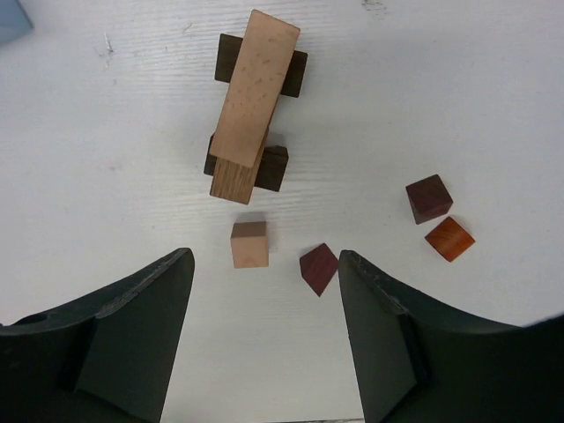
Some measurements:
the reddish-brown block near x=320, y=263 lateral offset from the jaws (centimeters; use signs: + is right) = +4.3
L/R of the tan cube near x=249, y=238 w.r.t. gripper = left
the tan cube near x=249, y=238 offset from the jaw tips along pointing direction (centimeters) = 8.5
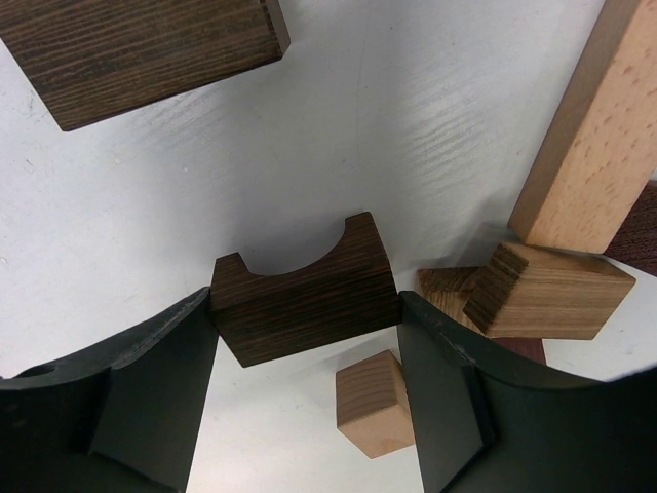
the dark brown arch block near x=270, y=317 lateral offset from the jaws (centimeters; use signs: + is right) = -1.2
L/R of the tan cube near x=371, y=387 w.r.t. gripper = right
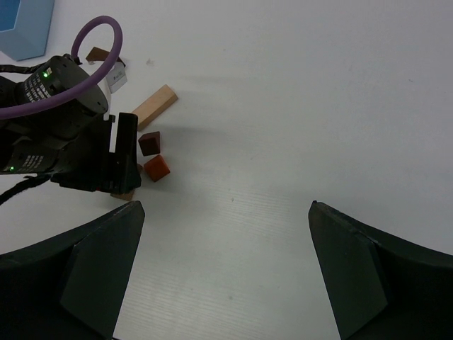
the dark brown cube near x=150, y=141 lateral offset from the jaws (centimeters; count right as positive) = -11.7
L/R of the orange block near x=156, y=168 w.r.t. gripper = left
